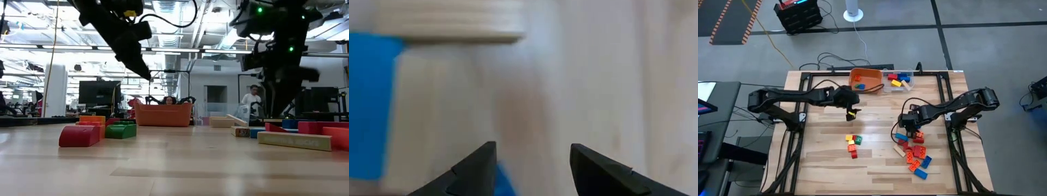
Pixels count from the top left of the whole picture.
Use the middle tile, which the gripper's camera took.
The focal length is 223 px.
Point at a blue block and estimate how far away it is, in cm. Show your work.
Location: (363, 104)
Opposite edges: (352, 177), (374, 35)
Size in pixels = sqrt((374 - 352)^2 + (177 - 35)^2) = 144 px
True size ≈ 7.5 cm
Distance from the camera = focal length * true size / size in pixels = 223 * 7.5 / 144 = 11.6 cm
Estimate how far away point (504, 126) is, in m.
0.143
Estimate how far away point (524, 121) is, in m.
0.145
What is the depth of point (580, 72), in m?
0.147
